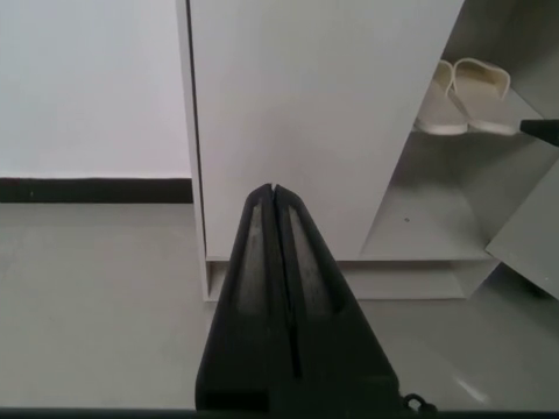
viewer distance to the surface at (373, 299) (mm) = 595
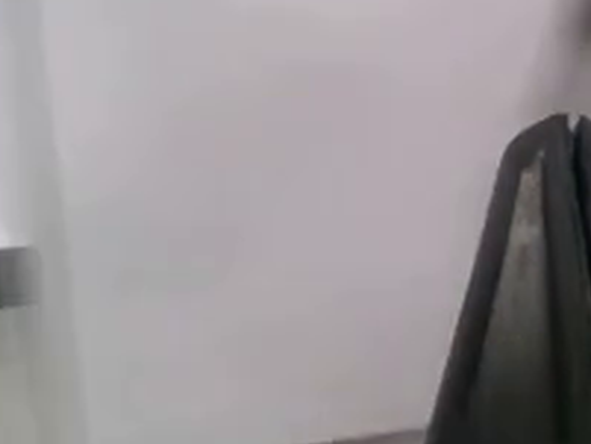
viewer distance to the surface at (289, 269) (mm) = 380
